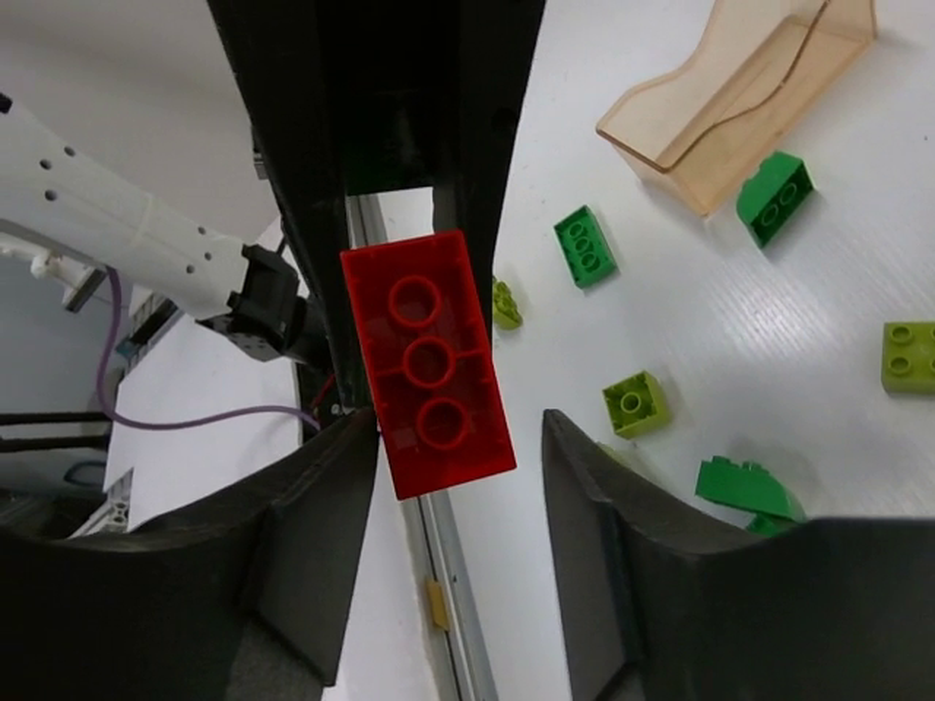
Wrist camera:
Are the gripper fingertips closer than 50 cm to the green brick at [775, 193]? (yes/no) Answer: Yes.
